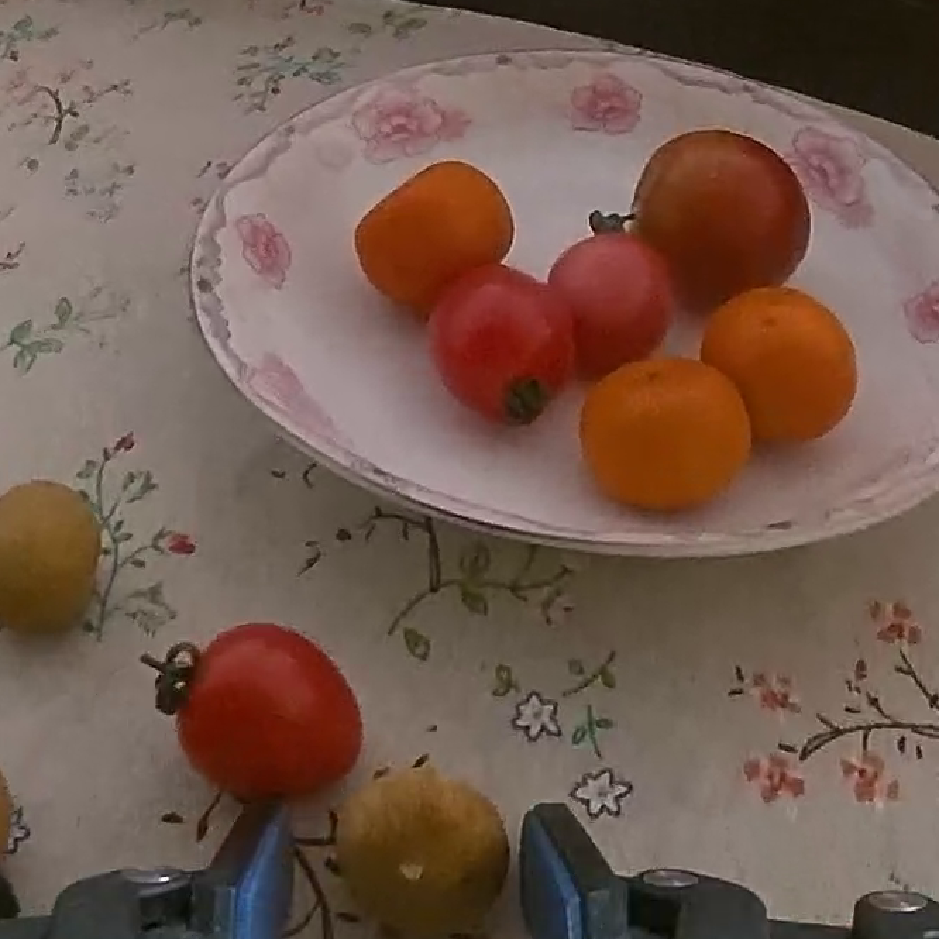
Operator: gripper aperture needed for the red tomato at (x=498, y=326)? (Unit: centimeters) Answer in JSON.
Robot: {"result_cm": 3.2}
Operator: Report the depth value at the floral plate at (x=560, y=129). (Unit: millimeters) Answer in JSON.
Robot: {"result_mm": 273}
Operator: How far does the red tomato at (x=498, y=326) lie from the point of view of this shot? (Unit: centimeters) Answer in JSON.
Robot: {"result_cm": 20.3}
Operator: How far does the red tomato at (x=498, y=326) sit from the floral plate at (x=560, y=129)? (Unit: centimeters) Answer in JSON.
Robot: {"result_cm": 10.6}
